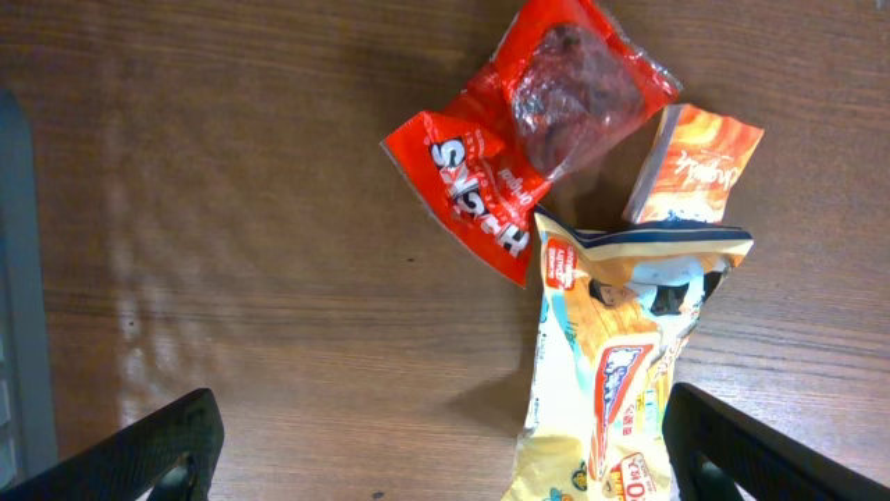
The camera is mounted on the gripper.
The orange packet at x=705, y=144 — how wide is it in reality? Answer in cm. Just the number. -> 5.0
